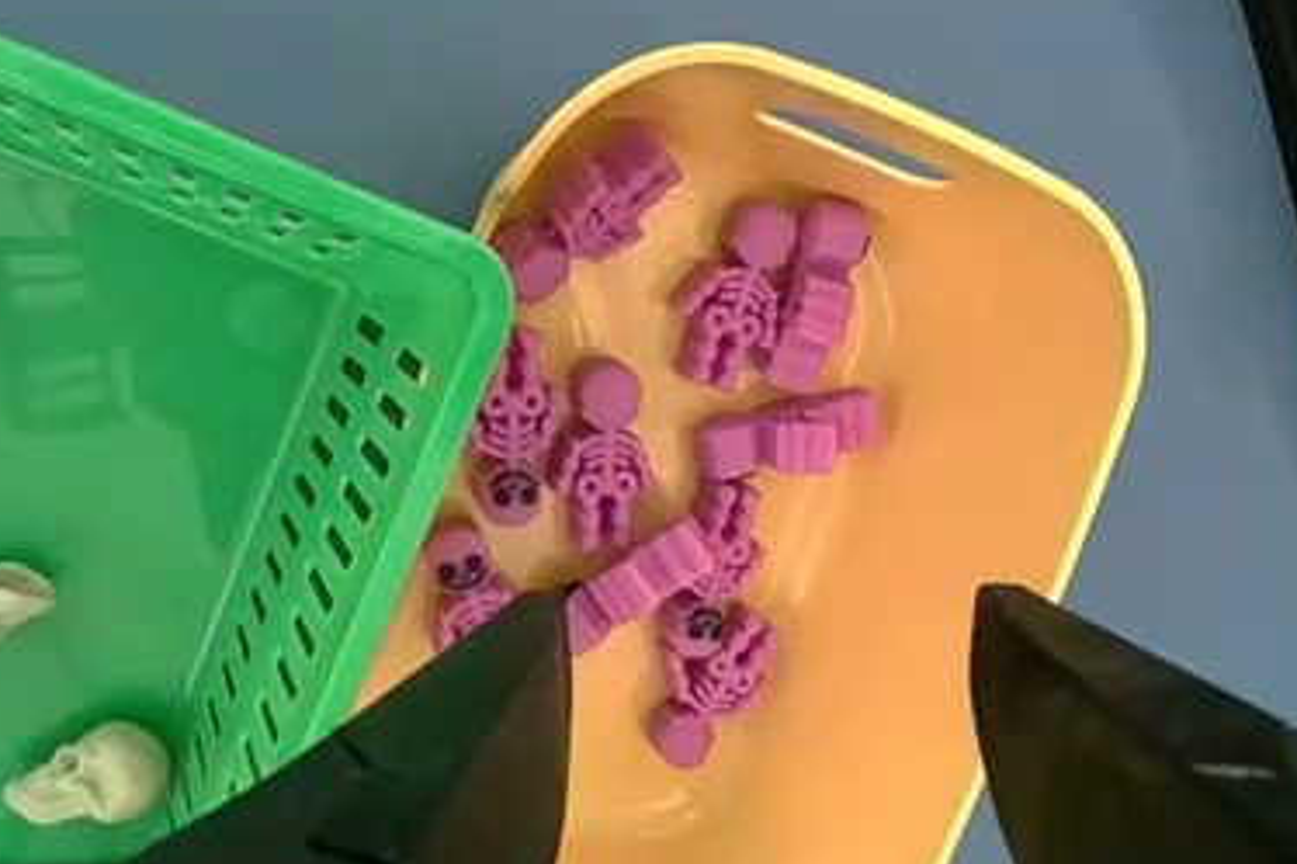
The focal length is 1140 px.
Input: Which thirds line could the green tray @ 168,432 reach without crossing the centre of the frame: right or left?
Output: left
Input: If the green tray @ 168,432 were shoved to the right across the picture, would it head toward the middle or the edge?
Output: the middle
